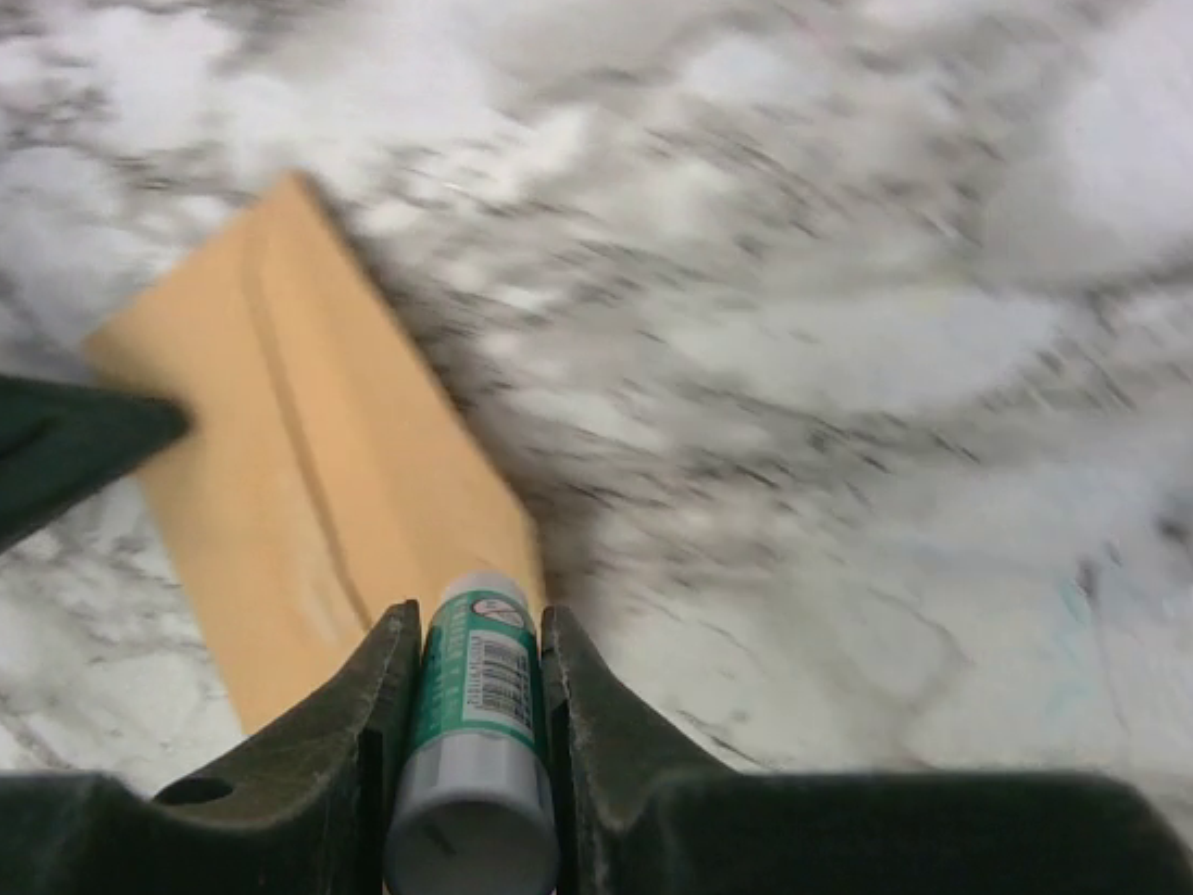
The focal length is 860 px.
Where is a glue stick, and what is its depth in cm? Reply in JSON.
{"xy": [472, 839], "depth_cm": 9.4}
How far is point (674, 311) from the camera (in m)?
0.191
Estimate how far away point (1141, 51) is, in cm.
13.9
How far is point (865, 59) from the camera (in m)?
0.159
